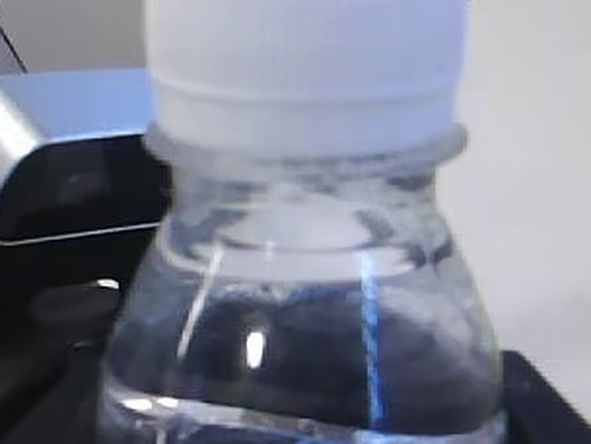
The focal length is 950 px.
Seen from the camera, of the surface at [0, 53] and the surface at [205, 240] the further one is the surface at [0, 53].
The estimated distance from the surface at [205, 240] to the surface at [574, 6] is 757 millimeters.
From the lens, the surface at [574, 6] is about 795 millimeters away.
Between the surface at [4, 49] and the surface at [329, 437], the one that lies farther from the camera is the surface at [4, 49].
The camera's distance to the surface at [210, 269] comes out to 101 millimeters.
